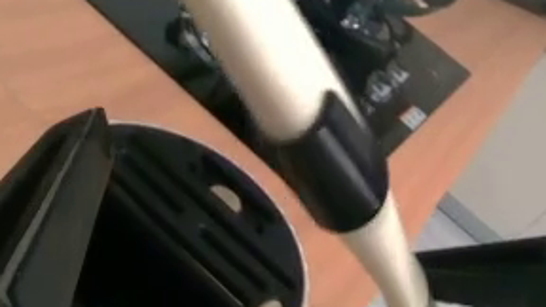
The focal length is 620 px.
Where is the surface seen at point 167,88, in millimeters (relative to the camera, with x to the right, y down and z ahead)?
(-118, -73, 703)

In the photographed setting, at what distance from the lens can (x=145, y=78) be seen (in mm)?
694

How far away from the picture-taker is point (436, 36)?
1200mm

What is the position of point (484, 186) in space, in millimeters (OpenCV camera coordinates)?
(735, 116, 2124)

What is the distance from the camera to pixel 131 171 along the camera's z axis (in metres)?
0.300

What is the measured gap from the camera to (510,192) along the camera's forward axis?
2.070 meters

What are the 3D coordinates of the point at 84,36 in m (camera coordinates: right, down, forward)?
(-0.210, -0.130, 0.699)

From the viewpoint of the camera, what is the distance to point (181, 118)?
0.678 m

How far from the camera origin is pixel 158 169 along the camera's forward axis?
311mm

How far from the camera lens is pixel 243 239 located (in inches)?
11.99

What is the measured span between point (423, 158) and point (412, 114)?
0.317ft

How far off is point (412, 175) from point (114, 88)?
0.387m

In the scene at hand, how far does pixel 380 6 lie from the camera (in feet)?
3.099

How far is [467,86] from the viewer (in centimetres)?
110.8

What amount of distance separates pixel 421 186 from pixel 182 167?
0.529m
